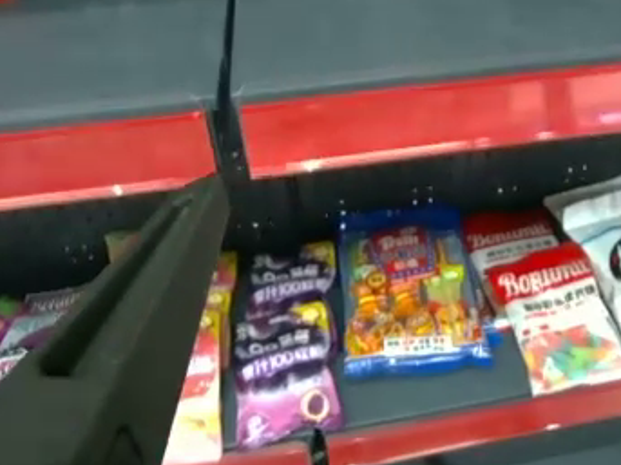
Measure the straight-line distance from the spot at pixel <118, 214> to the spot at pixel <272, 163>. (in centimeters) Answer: Approximately 51.3 cm.
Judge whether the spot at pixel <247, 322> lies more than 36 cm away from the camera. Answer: Yes.
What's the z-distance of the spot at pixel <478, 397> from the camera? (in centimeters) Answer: Approximately 61.6 cm.
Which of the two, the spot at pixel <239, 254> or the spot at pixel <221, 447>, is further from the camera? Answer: The spot at pixel <239, 254>.
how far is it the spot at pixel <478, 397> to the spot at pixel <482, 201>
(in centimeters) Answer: Approximately 29.0 cm.
